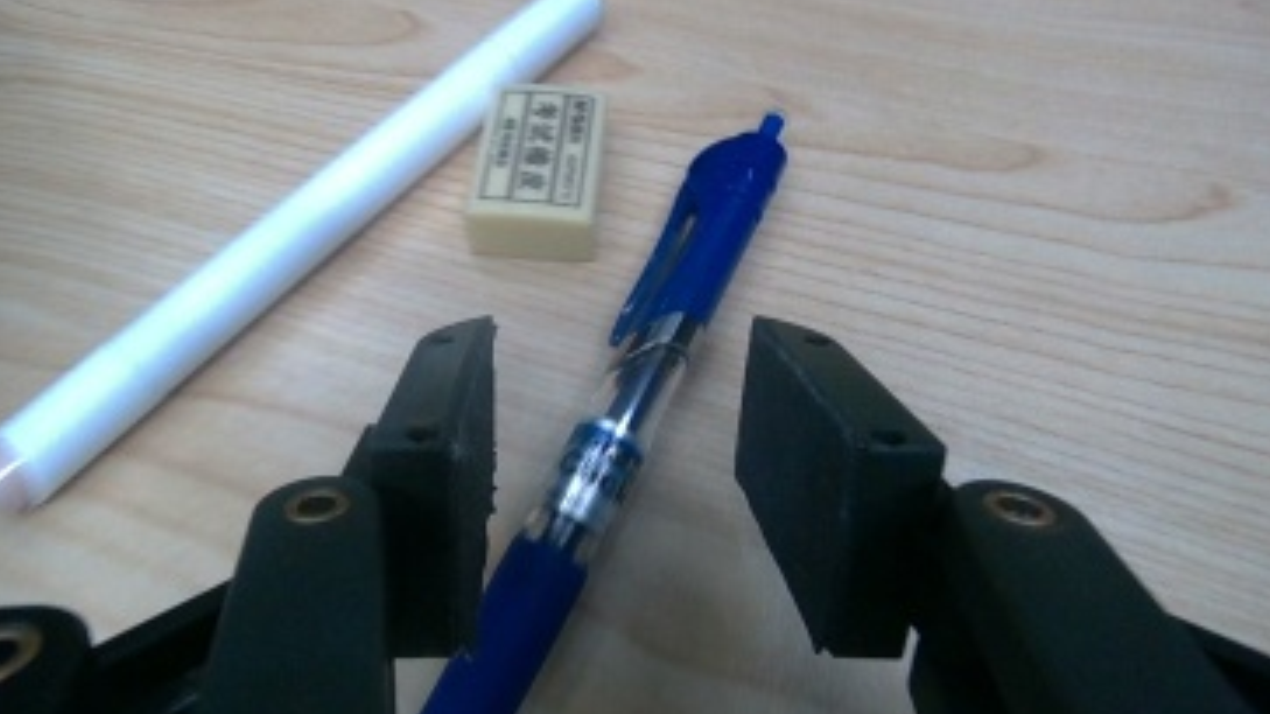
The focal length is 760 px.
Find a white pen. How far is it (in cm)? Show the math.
Pixel: (131, 372)
Edge pixels: (262, 219), (308, 272)
Size in pixels = sqrt((308 - 262)^2 + (272 - 219)^2) = 70 px
Actual size ≈ 1.2 cm
Depth = focal length * actual size / size in pixels = 760 * 1.2 / 70 = 13.0 cm
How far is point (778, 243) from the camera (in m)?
0.142
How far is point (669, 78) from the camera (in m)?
0.164
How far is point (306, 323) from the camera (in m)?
0.136
